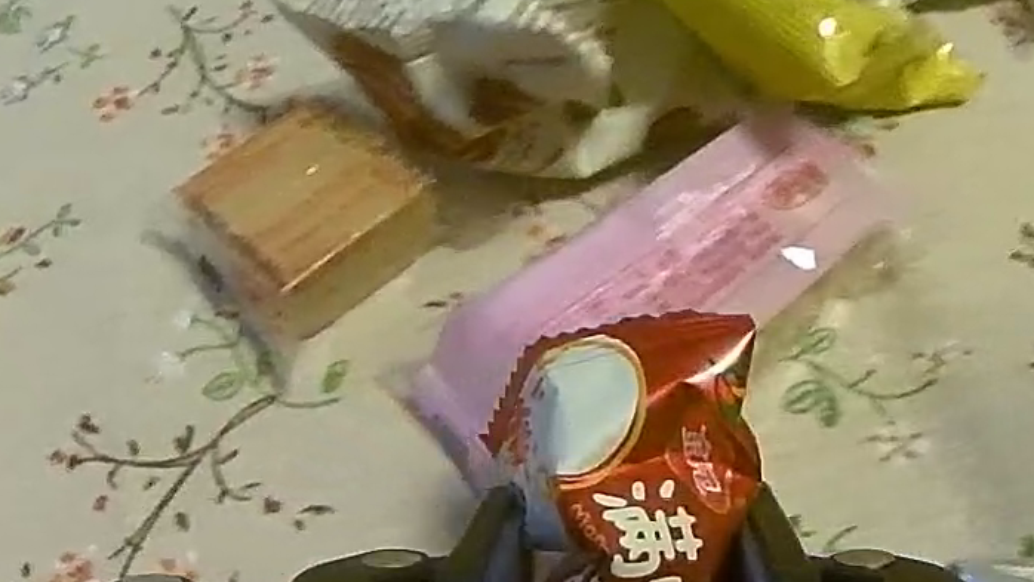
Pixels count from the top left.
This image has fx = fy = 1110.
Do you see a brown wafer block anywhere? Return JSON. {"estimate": true}
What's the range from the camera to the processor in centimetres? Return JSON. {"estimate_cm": null}
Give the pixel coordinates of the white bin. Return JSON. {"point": null}
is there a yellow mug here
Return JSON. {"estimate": false}
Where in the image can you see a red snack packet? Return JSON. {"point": [637, 557]}
